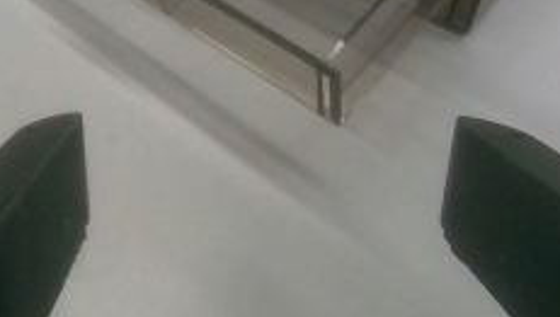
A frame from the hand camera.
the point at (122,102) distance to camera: 21.3cm
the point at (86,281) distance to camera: 17.8cm
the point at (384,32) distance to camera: 18.0cm
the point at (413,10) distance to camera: 19.5cm
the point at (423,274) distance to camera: 18.3cm
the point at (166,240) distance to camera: 18.6cm
